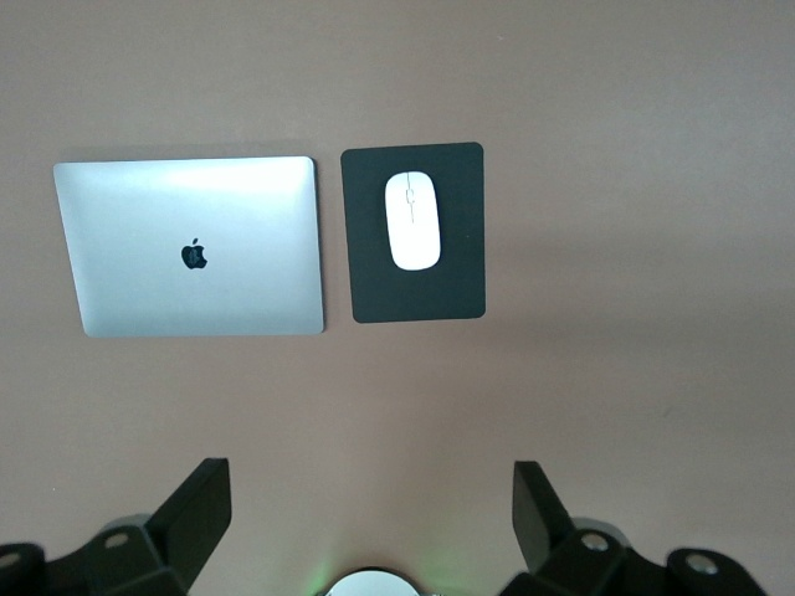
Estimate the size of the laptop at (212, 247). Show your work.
Real span: about 30.4 cm
Opposite edges: (68, 252), (318, 245)
Span in the image = sqrt((318 - 68)^2 + (252 - 245)^2) = 250 px
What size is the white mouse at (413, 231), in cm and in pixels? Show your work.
Real span: about 11.2 cm
Opposite edges: (407, 171), (418, 270)
Span in the image = sqrt((418 - 407)^2 + (270 - 171)^2) = 100 px
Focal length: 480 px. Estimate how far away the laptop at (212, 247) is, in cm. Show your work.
Distance = focal length * real span / span in the image = 480 * 30.4 / 250 = 58.4 cm
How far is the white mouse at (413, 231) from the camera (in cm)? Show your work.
Distance = focal length * real span / span in the image = 480 * 11.2 / 100 = 53.8 cm
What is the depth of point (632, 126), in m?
0.54
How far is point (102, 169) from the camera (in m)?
0.55
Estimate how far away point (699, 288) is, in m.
0.59
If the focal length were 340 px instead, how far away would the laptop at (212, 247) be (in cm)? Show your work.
Distance = focal length * real span / span in the image = 340 * 30.4 / 250 = 41.3 cm
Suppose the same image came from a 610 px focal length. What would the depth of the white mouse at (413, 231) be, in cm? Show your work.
Distance = focal length * real span / span in the image = 610 * 11.2 / 100 = 68.3 cm
